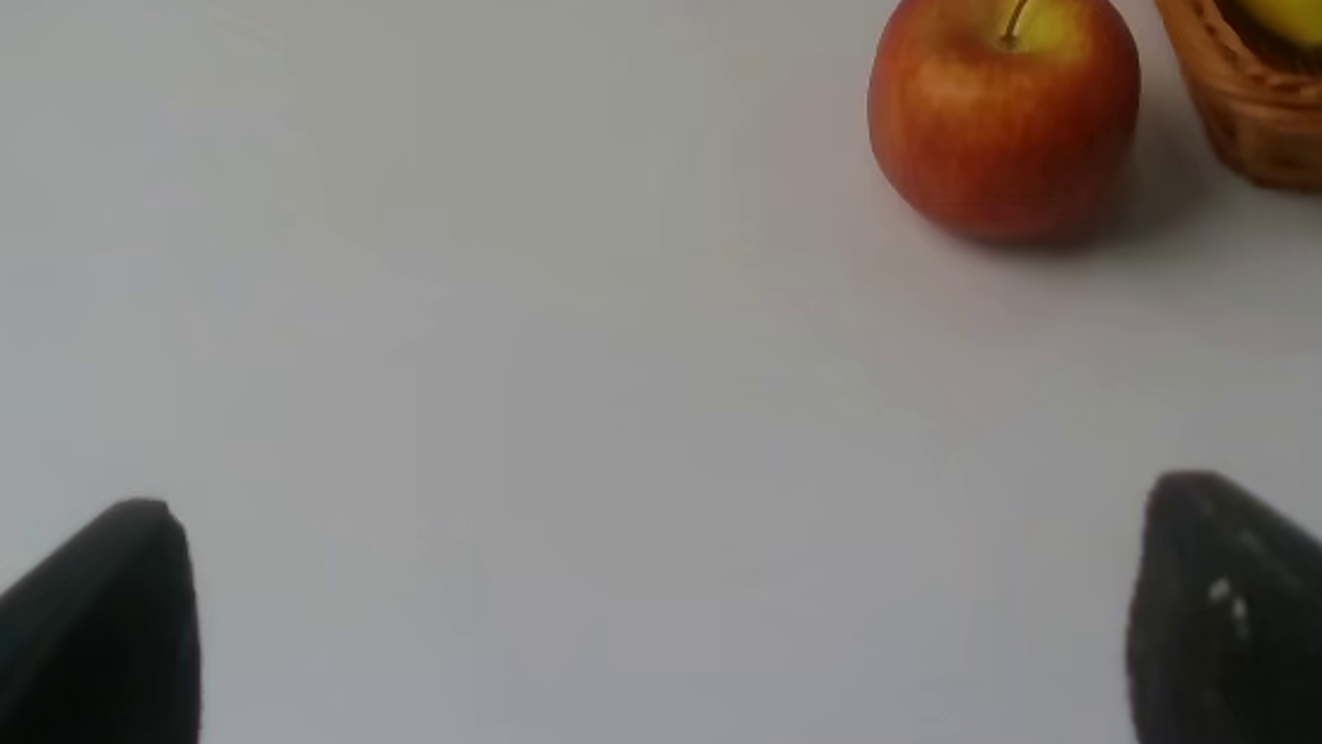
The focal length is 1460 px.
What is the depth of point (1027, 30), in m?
0.429
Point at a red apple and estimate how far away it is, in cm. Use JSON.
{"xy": [1005, 85], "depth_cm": 41.3}
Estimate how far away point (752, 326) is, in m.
0.444
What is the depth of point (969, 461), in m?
0.413
